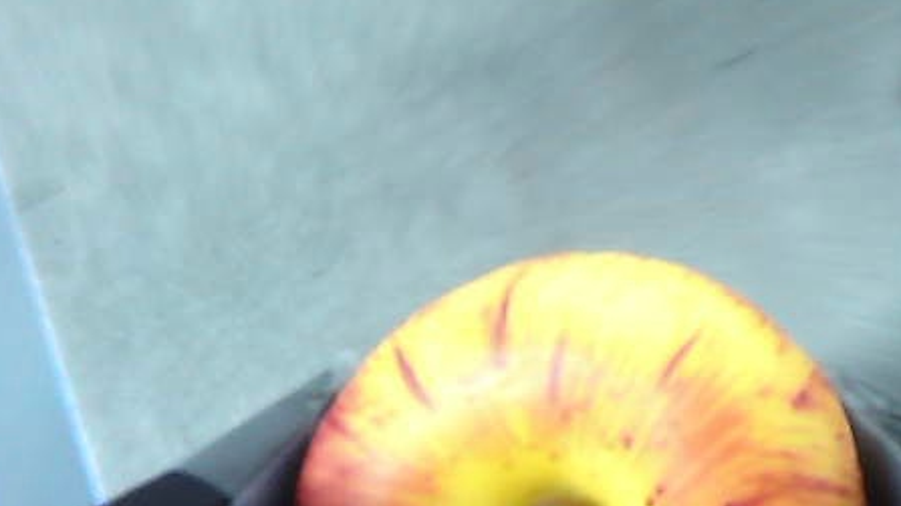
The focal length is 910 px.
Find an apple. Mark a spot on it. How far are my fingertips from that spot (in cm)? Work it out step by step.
Where the fingertips would meet: at (585, 388), depth ≈ 13.4 cm
Apple: at (591, 438), depth ≈ 9.2 cm
Forward = object depth - fingertip depth = 9.2 - 13.4 = -4.2 cm
Right of the fingertips ≈ 0.1 cm
Down from the fingertips ≈ -0.3 cm
Distance = sqrt(forward^2 + right^2 + down^2) = sqrt((-4.2)^2 + 0.1^2 + (-0.3)^2) = 4.2 cm
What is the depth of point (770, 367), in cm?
9.9
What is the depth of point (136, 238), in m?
0.304
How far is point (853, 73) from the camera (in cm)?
29.2
